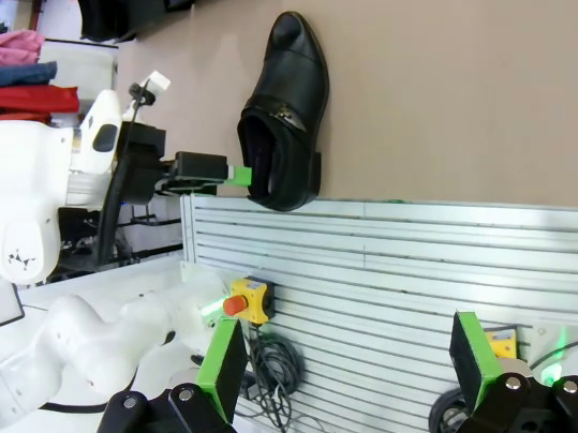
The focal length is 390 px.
Please work out how wide the black shoe at (x=279, y=124) is. [cm]
10.1 centimeters

How far back from the lens is the black shoe at (x=279, y=124)? [cm]
45.4 centimeters

